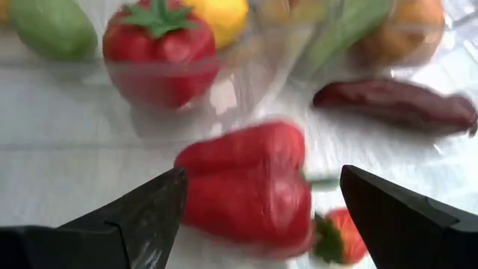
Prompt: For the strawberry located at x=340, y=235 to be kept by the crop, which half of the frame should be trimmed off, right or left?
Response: left

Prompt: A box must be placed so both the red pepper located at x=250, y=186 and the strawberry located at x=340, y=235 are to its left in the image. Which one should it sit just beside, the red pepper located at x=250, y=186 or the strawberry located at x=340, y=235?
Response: the strawberry

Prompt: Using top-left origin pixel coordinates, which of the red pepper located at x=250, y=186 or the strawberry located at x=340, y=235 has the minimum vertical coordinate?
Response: the red pepper

